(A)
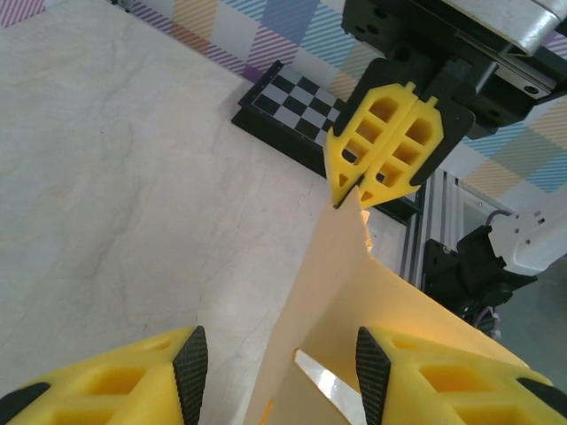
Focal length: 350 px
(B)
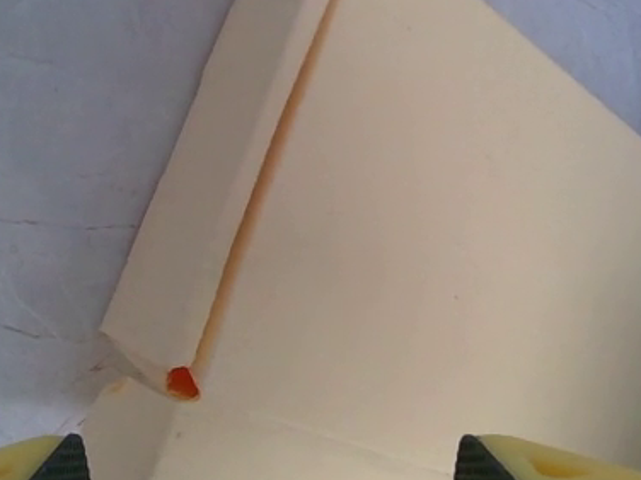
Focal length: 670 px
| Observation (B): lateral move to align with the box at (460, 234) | Right: 0.042 m |
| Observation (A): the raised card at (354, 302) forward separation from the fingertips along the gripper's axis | 0.017 m |
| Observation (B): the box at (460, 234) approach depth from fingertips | 0.060 m |
